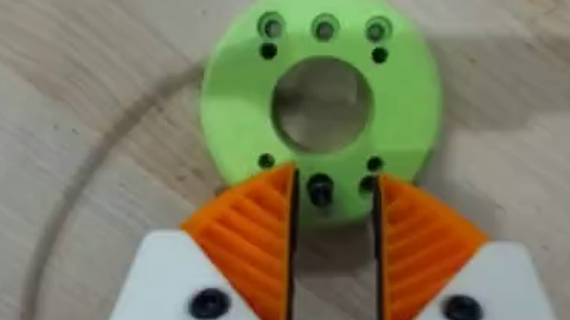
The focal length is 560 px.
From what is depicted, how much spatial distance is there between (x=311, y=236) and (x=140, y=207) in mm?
69

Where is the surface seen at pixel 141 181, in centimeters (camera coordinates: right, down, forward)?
(-5.6, 0.9, 22.6)

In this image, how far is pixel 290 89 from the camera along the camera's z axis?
0.710ft

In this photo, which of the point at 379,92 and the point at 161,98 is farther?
the point at 161,98

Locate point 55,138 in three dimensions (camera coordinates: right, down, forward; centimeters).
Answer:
(-8.9, -0.8, 22.5)

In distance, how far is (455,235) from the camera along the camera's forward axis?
0.542ft

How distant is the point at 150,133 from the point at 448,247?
0.12 meters

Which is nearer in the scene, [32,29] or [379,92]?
[379,92]

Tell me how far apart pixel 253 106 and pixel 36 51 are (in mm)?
91

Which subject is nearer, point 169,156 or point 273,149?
point 273,149

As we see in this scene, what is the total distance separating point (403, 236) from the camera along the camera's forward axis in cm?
16.6

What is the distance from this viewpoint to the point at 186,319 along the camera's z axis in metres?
0.14

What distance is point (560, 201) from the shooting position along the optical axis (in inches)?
8.75

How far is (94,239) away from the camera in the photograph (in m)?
0.23

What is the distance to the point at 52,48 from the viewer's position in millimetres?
220

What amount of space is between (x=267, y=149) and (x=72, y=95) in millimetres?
83

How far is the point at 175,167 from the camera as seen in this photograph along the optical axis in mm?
225
